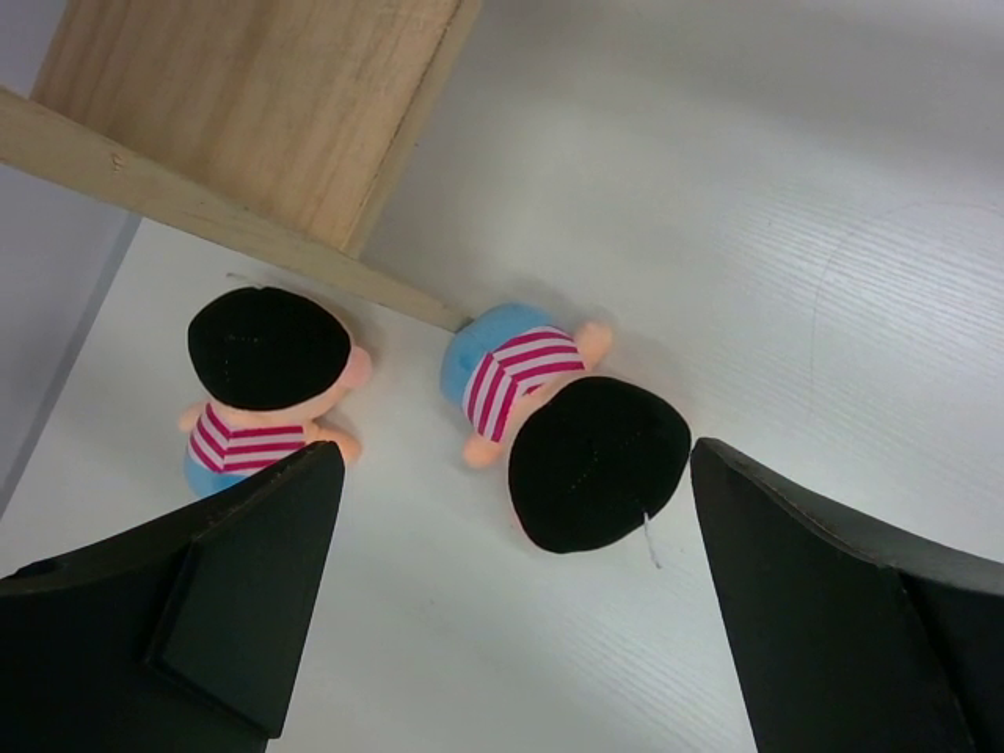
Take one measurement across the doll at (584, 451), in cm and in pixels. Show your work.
Physical size ≈ 16.3 cm
Opposite edges: (477, 319), (643, 524)
Apparent size = √((643 - 477)² + (524 - 319)²) = 264 px
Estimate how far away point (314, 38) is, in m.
0.262
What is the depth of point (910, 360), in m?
0.386
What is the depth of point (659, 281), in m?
0.429
